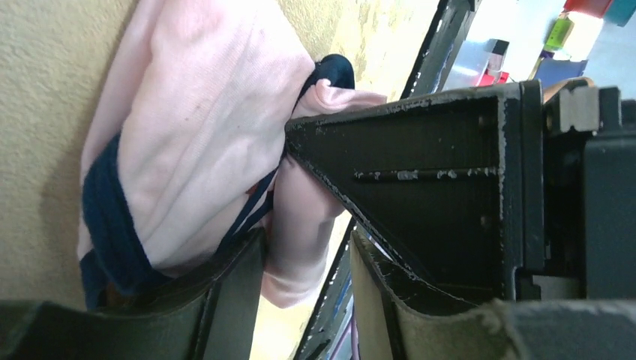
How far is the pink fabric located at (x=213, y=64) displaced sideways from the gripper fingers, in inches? 0.8 left
